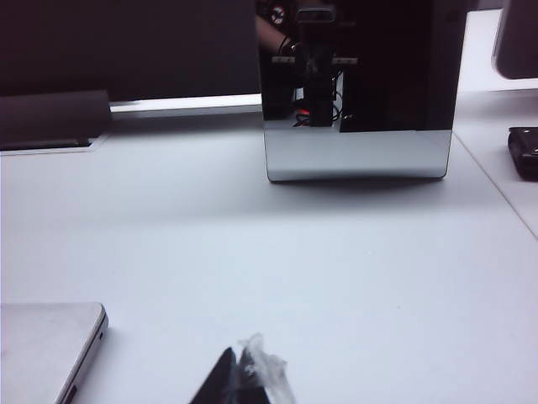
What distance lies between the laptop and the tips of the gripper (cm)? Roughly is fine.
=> roughly 22 cm
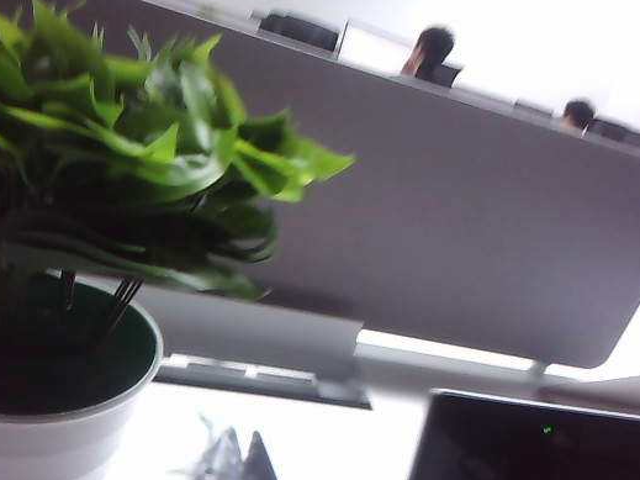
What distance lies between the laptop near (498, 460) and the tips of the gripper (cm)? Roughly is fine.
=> roughly 22 cm
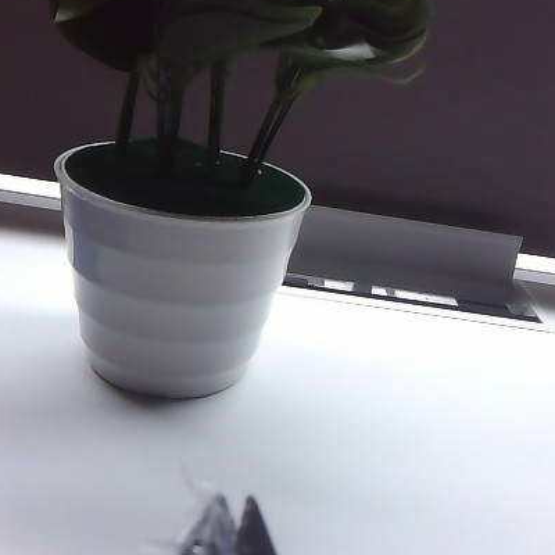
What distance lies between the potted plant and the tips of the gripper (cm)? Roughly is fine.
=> roughly 26 cm
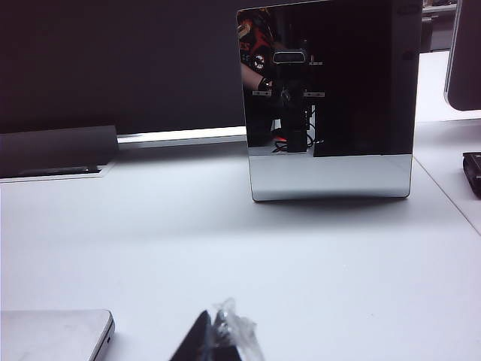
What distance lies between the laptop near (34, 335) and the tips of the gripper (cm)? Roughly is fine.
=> roughly 25 cm
